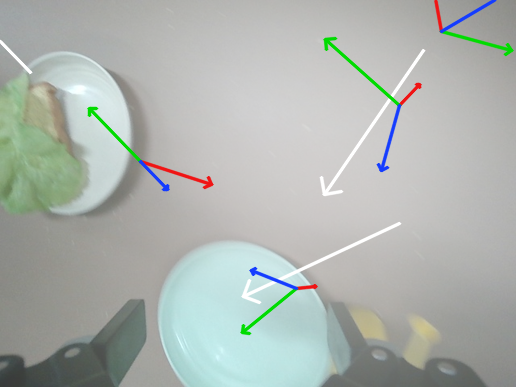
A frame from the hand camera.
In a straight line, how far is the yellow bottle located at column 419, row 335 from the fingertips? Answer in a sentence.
The straight-line distance between the gripper tips and the yellow bottle located at column 419, row 335 is 19.0 centimetres.
